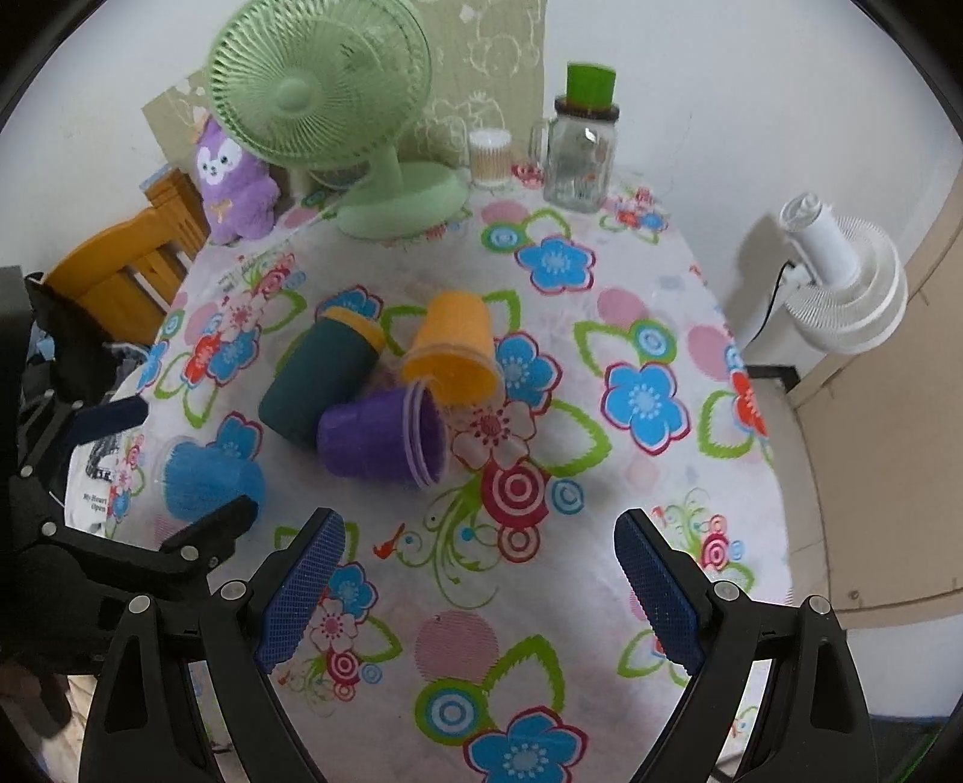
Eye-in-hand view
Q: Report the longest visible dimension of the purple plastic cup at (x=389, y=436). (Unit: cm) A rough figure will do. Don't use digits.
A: nine centimetres
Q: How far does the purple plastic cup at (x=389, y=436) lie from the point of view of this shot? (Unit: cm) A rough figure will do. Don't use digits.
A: twenty-one centimetres
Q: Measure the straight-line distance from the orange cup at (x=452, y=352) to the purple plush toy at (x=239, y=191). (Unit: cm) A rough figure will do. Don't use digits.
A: forty-two centimetres
